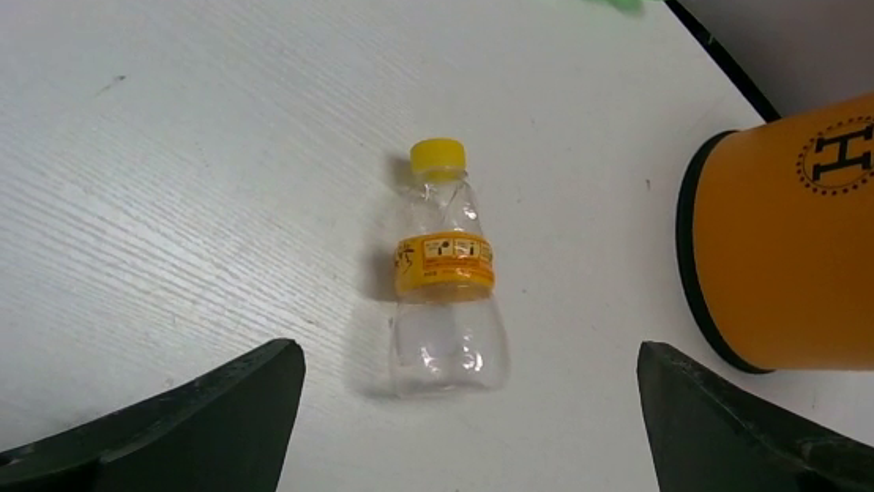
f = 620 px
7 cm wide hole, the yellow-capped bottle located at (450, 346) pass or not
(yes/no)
yes

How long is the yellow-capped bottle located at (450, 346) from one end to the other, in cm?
about 14.1 cm

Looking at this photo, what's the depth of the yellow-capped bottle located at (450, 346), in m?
about 0.334 m

